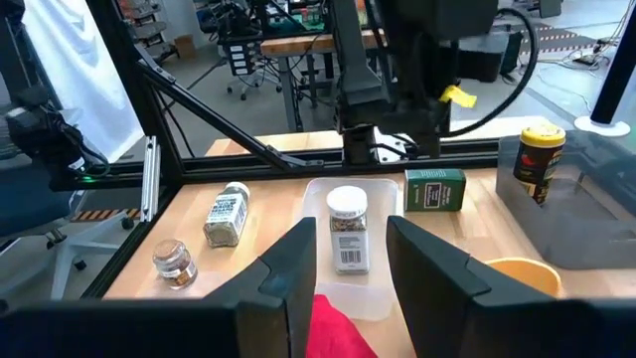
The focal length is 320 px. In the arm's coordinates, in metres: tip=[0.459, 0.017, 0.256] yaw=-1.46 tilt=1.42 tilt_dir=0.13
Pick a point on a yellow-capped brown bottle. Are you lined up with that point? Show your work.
Yellow-capped brown bottle: pixel (537, 162)
Where the gripper would land if lowered vertically: below the image
Offset right in the image ~ 0.267 m
Offset up in the image ~ 0.296 m
Image right, in the arm's axes = (cos(yaw), sin(yaw)) = (cos(-1.46), sin(-1.46)) = (0.111, -0.994)
Image up, in the arm's axes = (-sin(yaw), cos(yaw)) = (0.994, 0.111)
Move = offset right * image right + offset up * image up = 0.267 * (0.111, -0.994) + 0.296 * (0.994, 0.111) = (0.324, -0.233) m
Target = tip + move = (0.459, 0.017) + (0.324, -0.233) = (0.783, -0.216) m
Length of the move = sqrt(0.324**2 + (-0.233)**2) = 0.399 m
Lined up (within 0.02 m)? 0.399 >= 0.02, so no
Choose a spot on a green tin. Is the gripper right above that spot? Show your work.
Green tin: pixel (434, 189)
Where the gripper would land if lowered vertically: below the image
Offset right in the image ~ 0.141 m
Offset up in the image ~ 0.313 m
Image right, in the arm's axes = (cos(yaw), sin(yaw)) = (cos(-1.46), sin(-1.46)) = (0.111, -0.994)
Image up, in the arm's axes = (-sin(yaw), cos(yaw)) = (0.994, 0.111)
Move = offset right * image right + offset up * image up = 0.141 * (0.111, -0.994) + 0.313 * (0.994, 0.111) = (0.327, -0.105) m
Target = tip + move = (0.459, 0.017) + (0.327, -0.105) = (0.786, -0.088) m
Length of the move = sqrt(0.327**2 + (-0.105)**2) = 0.343 m
Lined up (within 0.02 m)? 0.343 >= 0.02, so no
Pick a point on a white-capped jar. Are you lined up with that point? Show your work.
White-capped jar: pixel (349, 229)
Where the gripper would land if lowered vertically: below the image
Offset right in the image ~ 0.008 m
Offset up in the image ~ 0.199 m
Image right, in the arm's axes = (cos(yaw), sin(yaw)) = (cos(-1.46), sin(-1.46)) = (0.111, -0.994)
Image up, in the arm's axes = (-sin(yaw), cos(yaw)) = (0.994, 0.111)
Move = offset right * image right + offset up * image up = 0.008 * (0.111, -0.994) + 0.199 * (0.994, 0.111) = (0.199, 0.014) m
Target = tip + move = (0.459, 0.017) + (0.199, 0.014) = (0.658, 0.031) m
Length of the move = sqrt(0.199**2 + 0.014**2) = 0.199 m
Lined up (within 0.02 m)? 0.199 >= 0.02, so no
